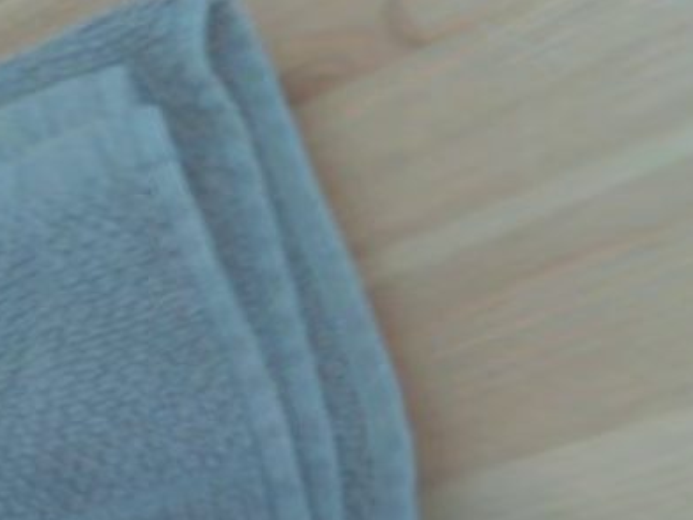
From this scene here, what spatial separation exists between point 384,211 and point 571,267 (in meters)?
0.041

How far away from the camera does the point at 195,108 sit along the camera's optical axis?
0.766ft

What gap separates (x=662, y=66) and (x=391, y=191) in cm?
5.9

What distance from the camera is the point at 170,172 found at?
23.2 centimetres

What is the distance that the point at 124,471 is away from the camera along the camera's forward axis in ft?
0.735

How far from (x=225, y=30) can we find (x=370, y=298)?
0.066 m

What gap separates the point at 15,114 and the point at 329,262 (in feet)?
0.271

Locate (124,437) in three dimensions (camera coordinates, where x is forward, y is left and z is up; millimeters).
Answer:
(224, 46, -37)

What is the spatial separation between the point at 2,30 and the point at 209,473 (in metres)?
0.129

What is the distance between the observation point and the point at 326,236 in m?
0.229

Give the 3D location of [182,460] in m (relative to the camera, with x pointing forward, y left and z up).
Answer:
(0.221, 0.034, -0.041)

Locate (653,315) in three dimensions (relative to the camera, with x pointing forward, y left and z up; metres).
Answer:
(0.217, -0.059, -0.011)

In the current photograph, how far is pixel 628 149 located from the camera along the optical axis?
0.735 ft

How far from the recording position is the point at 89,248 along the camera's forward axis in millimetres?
234

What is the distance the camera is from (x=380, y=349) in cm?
22.2

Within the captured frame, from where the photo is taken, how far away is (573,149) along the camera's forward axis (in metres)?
0.227

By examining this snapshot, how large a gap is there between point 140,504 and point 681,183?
126 mm

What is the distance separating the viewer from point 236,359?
221 millimetres
